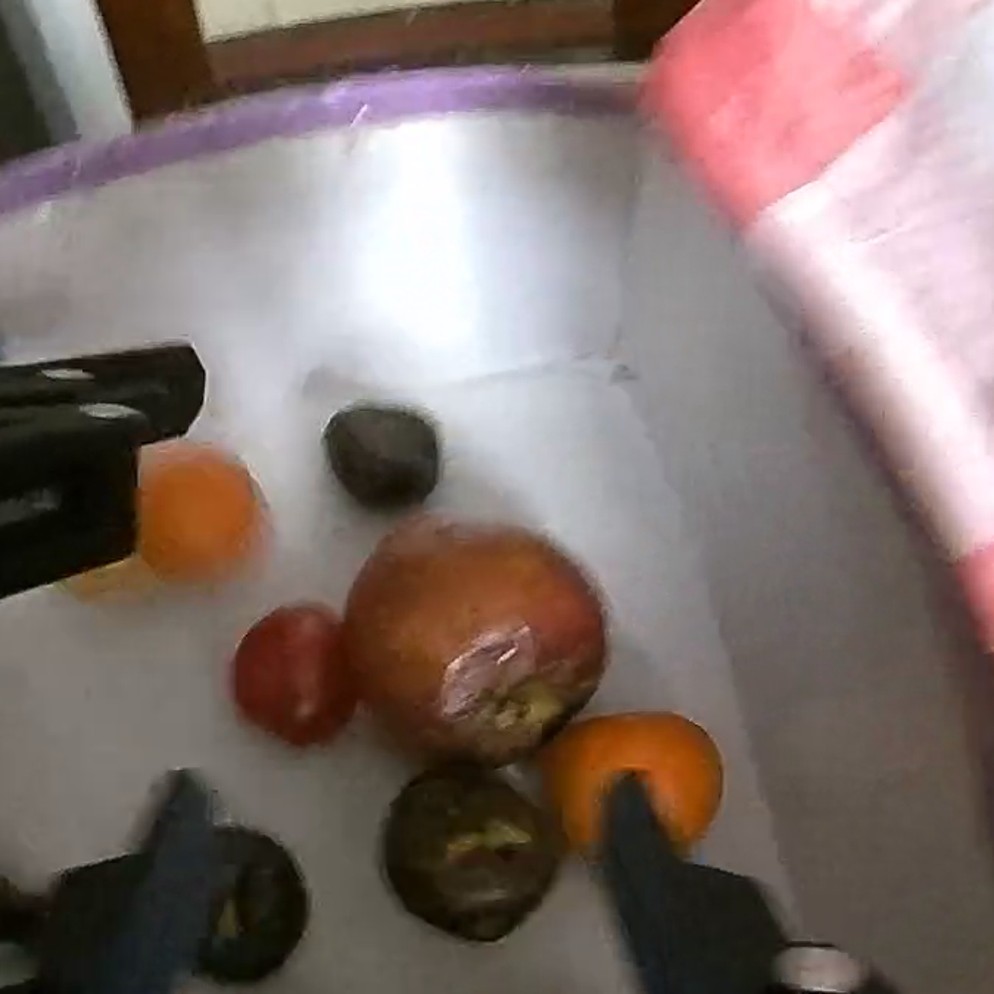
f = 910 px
How wide is the dark fruit, so I know how far to open the claw? In millimeters, please.
44 millimeters

dist the dark fruit at (471, 848) to the big reddish pomegranate at (476, 642)? In millimeters, please.
50 millimeters

What depth would a depth sensor at the camera report for the big reddish pomegranate? In millimeters, please.
205 millimeters

